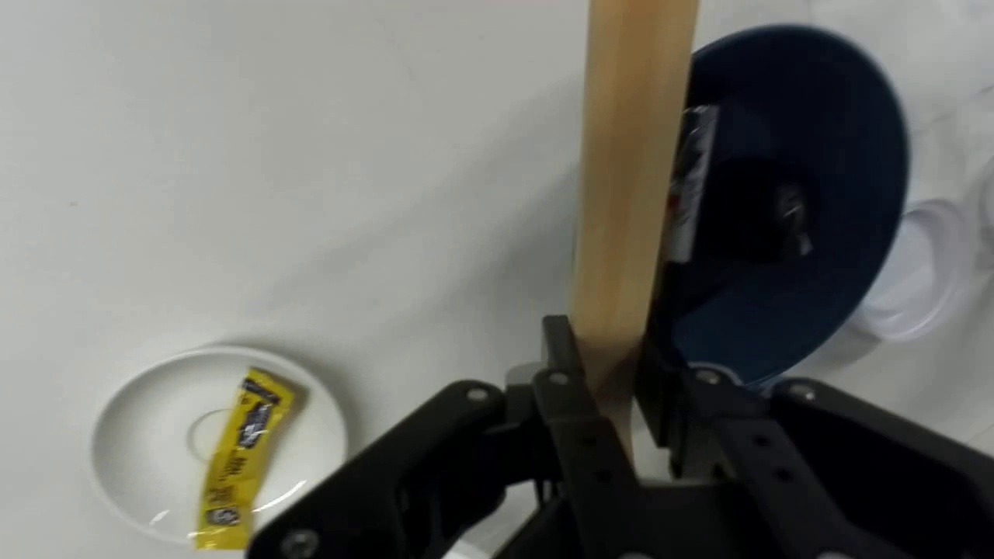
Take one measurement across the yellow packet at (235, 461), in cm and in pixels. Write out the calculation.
True size ≈ 2.7 cm
Endpoints: (213, 454), (264, 471)
Size in pixels = √((264 - 213)² + (471 - 454)²) = 54 px
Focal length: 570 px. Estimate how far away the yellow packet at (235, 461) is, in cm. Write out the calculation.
Depth = focal length · true size / size in pixels = 570 · 2.7 / 54 = 28.5 cm
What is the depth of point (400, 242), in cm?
29.5
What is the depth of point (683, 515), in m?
0.088
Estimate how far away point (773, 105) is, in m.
0.296
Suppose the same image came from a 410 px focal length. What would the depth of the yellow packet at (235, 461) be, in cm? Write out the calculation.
Depth = focal length · true size / size in pixels = 410 · 2.7 / 54 = 20.5 cm
